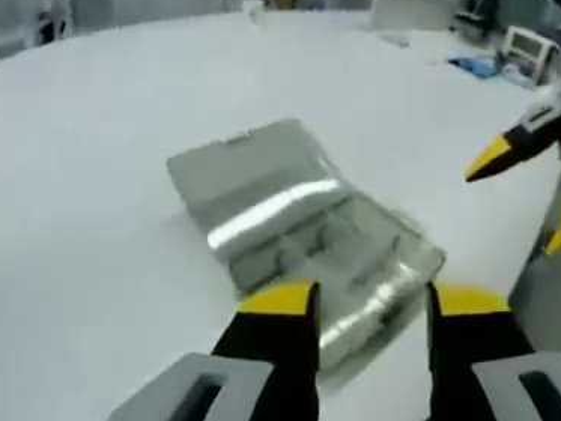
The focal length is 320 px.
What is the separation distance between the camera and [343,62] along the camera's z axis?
0.754 metres

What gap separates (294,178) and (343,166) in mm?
123

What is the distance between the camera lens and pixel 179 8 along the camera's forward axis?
97.6 centimetres

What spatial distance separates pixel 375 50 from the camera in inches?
34.88

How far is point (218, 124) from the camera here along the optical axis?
490mm

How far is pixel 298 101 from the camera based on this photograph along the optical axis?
569 mm

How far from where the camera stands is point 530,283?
11.41 inches

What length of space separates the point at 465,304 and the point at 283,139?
0.305 meters

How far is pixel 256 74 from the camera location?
0.642m

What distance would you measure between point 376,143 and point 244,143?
24.5cm

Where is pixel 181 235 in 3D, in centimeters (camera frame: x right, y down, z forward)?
(-10.8, 3.0, 33.3)

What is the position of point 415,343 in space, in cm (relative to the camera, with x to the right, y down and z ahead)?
(11.3, 12.8, 25.7)

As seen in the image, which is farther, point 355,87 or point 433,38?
point 433,38

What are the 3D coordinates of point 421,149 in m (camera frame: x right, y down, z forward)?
(0.232, -0.098, 0.483)

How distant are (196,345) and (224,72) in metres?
0.556

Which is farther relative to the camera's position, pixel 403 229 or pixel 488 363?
pixel 403 229

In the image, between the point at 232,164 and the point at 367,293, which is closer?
the point at 367,293

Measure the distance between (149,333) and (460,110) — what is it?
0.724 m

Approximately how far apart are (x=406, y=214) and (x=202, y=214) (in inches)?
9.62

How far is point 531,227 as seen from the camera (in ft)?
1.175

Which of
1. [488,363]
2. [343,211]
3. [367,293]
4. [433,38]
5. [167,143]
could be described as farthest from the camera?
[433,38]

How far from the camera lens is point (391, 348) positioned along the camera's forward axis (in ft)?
0.838

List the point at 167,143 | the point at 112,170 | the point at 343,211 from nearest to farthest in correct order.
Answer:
the point at 343,211, the point at 112,170, the point at 167,143
